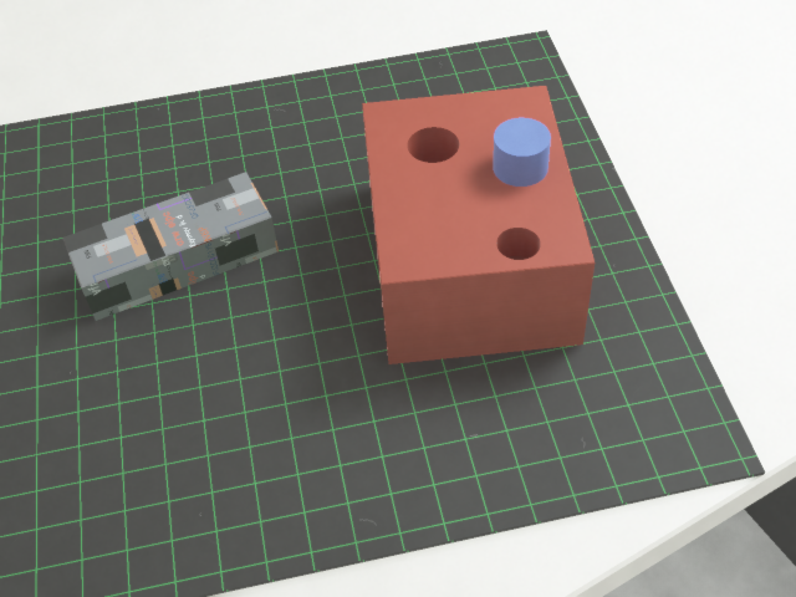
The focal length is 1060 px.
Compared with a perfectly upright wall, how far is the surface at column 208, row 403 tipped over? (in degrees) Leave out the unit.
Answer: 90
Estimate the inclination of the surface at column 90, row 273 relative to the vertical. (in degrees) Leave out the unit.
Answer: 90
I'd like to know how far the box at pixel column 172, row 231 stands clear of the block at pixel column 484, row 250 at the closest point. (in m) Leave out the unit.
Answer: 0.060
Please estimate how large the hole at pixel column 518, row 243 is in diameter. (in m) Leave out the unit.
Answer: 0.023
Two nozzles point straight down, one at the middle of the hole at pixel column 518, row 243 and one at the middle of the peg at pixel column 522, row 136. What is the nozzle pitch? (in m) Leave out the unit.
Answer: 0.057
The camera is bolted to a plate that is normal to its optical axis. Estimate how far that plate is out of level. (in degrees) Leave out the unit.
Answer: 39
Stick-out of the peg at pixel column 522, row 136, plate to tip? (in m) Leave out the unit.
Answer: 0.023
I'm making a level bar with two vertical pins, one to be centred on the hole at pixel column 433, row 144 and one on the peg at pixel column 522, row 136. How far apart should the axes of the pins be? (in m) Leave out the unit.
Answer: 0.053
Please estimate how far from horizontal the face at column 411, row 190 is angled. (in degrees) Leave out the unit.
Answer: 0
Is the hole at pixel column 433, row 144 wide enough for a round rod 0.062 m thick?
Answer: No.
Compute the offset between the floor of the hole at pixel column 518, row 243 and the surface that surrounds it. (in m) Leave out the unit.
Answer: 0.023
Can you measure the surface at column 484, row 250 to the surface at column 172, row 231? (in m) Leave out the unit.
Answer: 0.194
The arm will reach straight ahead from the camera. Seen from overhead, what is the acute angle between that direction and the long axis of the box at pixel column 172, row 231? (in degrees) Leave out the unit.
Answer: 68
